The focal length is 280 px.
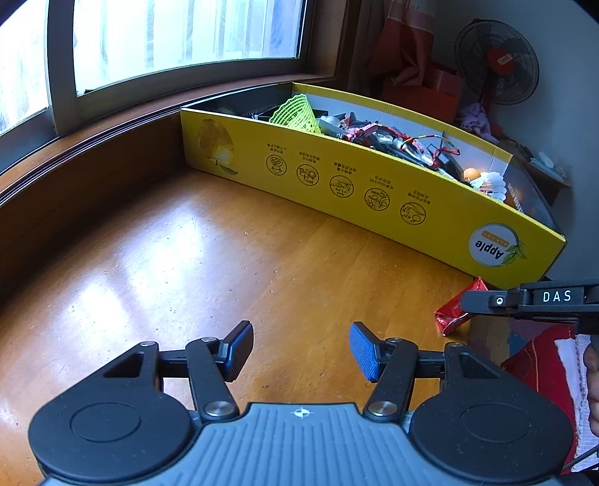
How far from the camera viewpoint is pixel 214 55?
0.523 meters

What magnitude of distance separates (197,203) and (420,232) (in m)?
0.263

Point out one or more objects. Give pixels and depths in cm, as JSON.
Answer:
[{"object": "thin red foil wrapper", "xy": [451, 315], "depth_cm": 21.5}, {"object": "yellow cardboard box", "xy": [355, 194], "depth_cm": 29.4}, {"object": "standing fan", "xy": [498, 62], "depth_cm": 79.6}, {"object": "wooden table", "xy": [187, 261], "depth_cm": 25.4}, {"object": "white shuttlecock", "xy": [490, 183], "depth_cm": 36.4}]

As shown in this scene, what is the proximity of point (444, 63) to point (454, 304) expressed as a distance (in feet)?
4.471

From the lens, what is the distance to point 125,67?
0.343 metres

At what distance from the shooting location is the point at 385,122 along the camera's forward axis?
53.2 centimetres

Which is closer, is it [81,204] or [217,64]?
[81,204]

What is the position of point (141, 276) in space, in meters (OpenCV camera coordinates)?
(-0.151, 0.015, 0.234)

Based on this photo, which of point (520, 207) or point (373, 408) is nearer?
point (373, 408)

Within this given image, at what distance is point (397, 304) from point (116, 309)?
9.97 inches

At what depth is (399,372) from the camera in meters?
0.078

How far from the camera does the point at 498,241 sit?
23.8 centimetres

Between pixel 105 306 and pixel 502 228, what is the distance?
386 mm

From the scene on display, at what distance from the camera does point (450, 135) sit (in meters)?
0.471

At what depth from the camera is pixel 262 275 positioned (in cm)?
25.2

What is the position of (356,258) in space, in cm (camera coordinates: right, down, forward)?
(5.6, -0.1, 28.1)

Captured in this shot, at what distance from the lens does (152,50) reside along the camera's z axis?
37.6 centimetres

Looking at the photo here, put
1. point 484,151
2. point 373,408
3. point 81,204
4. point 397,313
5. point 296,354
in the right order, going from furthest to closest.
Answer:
point 484,151, point 81,204, point 397,313, point 296,354, point 373,408
